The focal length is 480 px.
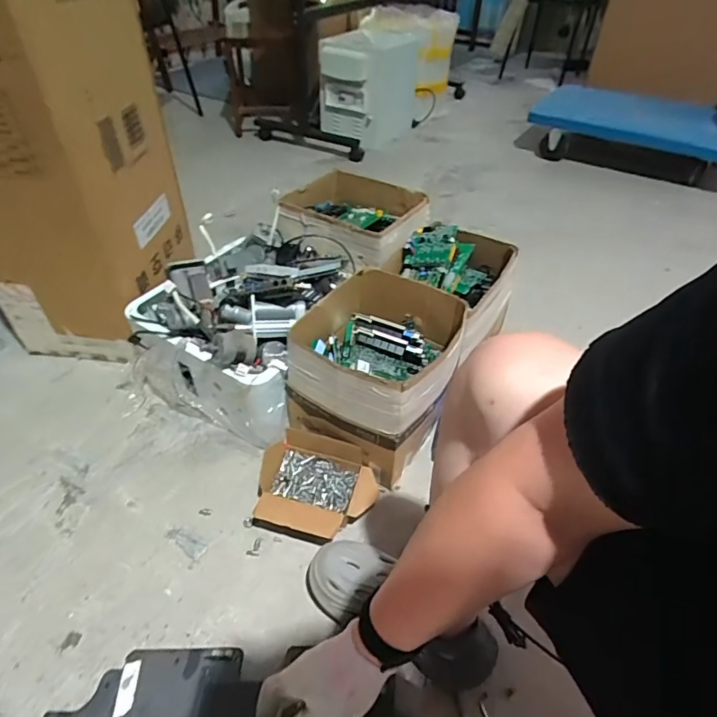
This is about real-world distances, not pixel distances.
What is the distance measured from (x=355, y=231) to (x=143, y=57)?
0.548m

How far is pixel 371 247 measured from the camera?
1020 millimetres

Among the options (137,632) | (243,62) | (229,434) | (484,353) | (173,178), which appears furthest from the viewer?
(243,62)

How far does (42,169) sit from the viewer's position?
2.676ft

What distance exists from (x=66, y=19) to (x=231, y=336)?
0.583m

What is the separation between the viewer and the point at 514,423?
411 mm

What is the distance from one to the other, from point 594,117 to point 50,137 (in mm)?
1828

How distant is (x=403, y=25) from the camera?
180.0 cm

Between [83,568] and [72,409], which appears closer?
[83,568]

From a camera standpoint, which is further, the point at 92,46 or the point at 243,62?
the point at 243,62

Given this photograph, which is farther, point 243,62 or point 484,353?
point 243,62

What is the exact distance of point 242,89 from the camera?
86.34 inches

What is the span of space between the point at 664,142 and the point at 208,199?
5.406 ft

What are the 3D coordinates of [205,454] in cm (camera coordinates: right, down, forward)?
(-31.8, 19.9, 98.8)

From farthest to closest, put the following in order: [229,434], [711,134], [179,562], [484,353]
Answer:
[711,134], [229,434], [179,562], [484,353]

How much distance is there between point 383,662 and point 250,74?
2482 mm

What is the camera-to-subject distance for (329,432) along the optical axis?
902 mm

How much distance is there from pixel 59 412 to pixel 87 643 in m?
0.519

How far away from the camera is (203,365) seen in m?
0.905

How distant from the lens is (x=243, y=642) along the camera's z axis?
741mm

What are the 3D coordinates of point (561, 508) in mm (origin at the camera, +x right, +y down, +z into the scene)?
(137, 101, 321)

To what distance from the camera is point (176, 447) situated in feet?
3.286

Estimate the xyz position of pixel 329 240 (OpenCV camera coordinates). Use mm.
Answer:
(-64, -255, 1030)
